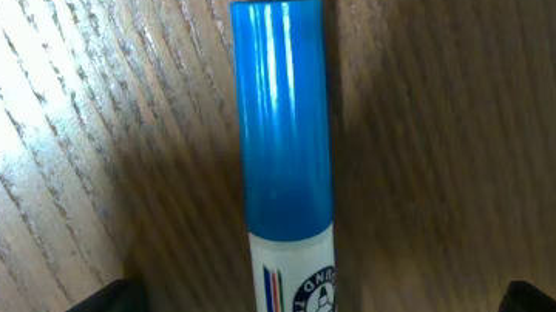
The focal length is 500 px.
Lining up the fingers on the blue cap seen at 288,162 means moving them 4 mm left and 33 mm up.
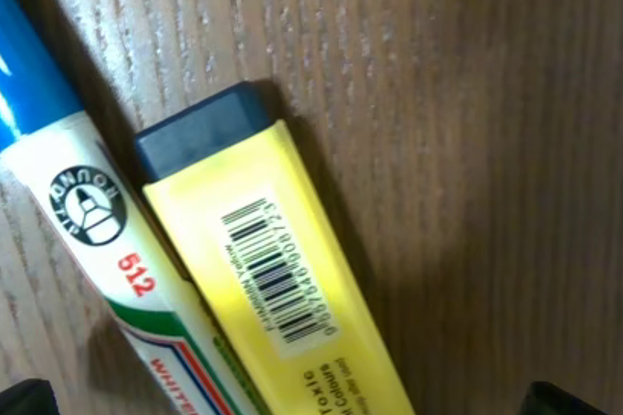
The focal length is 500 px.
Lining up the fingers on the yellow highlighter seen at 281,295 means moving them 1 mm right and 25 mm up.
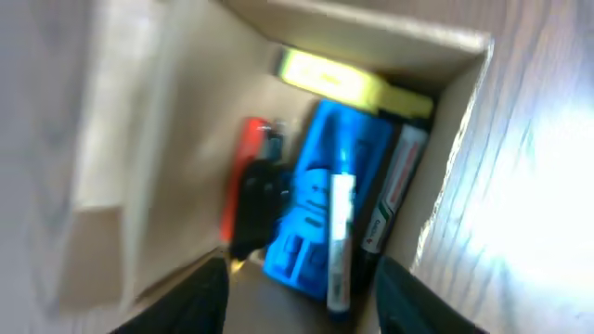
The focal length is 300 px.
Lining up the fingers on the yellow highlighter seen at 344,79 means moving them 33 mm right and 35 mm up.
